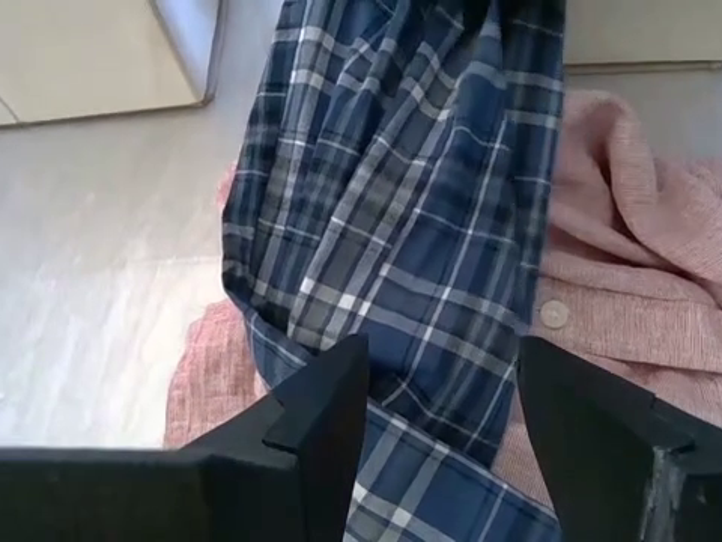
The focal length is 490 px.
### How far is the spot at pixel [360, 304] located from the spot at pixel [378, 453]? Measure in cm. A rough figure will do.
Around 6 cm

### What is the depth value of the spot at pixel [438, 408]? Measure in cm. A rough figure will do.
Around 19 cm

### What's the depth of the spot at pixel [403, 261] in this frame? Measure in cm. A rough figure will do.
Around 20 cm

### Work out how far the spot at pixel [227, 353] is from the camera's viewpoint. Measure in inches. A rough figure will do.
Around 11 in

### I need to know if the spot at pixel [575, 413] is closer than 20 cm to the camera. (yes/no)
Yes

